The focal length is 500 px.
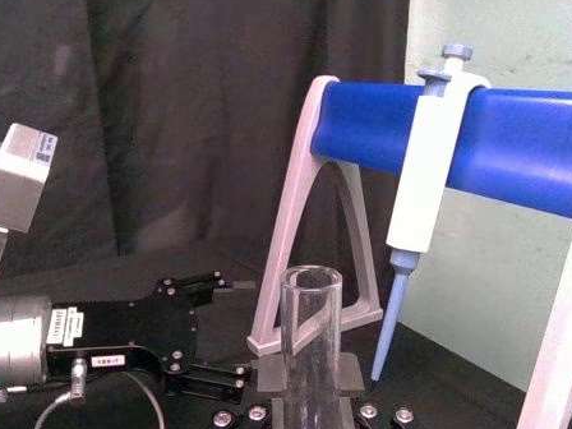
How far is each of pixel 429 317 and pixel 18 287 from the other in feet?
2.31

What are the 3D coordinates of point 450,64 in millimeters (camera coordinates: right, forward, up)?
(107, 328, 98)

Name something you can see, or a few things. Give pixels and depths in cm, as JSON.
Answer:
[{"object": "test tube", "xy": [309, 351], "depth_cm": 13.6}]

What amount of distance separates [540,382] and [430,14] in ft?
2.27

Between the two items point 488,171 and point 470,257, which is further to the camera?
point 470,257

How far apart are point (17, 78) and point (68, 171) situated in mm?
137

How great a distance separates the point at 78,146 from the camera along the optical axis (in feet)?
2.25

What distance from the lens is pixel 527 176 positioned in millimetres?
300

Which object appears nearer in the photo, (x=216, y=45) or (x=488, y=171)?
(x=488, y=171)

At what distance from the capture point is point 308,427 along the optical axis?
14.0 cm

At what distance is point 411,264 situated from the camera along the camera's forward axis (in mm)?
349

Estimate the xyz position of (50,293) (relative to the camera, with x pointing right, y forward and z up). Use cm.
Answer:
(-31.6, 66.3, -10.5)

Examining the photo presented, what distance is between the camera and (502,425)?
43.0cm

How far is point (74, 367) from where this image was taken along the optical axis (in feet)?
1.03

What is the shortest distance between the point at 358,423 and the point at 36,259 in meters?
0.68

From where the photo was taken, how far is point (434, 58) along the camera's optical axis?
836 millimetres

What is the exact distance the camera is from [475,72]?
779 mm

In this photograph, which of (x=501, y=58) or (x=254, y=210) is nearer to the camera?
(x=501, y=58)
